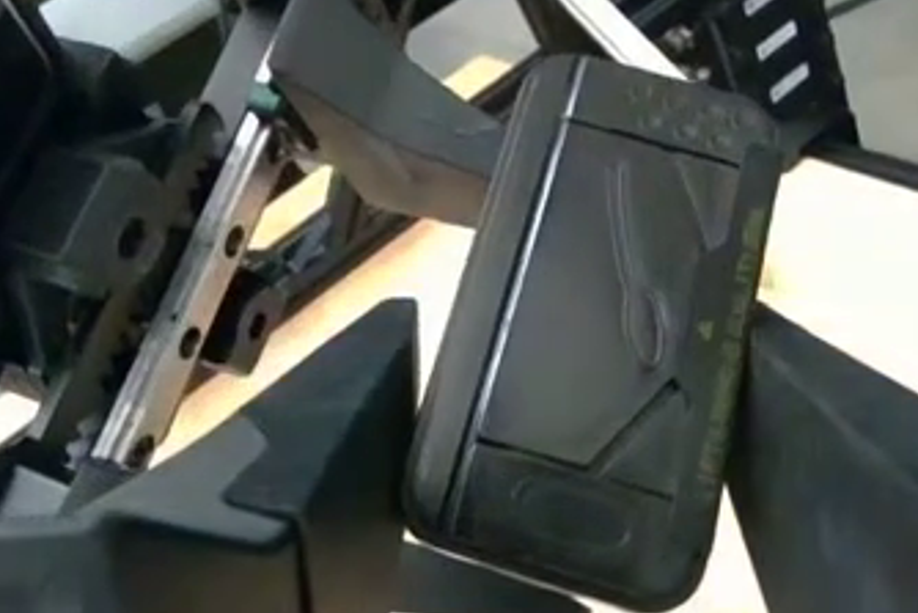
Query: how long the black lid is in m? Digits only.
Result: 0.054
Query: From this photo, how wide is the black lid in m? Digits only.
Result: 0.029
Query: What's the distance to the black lid from the camera position in m? Digits only.
Result: 0.089
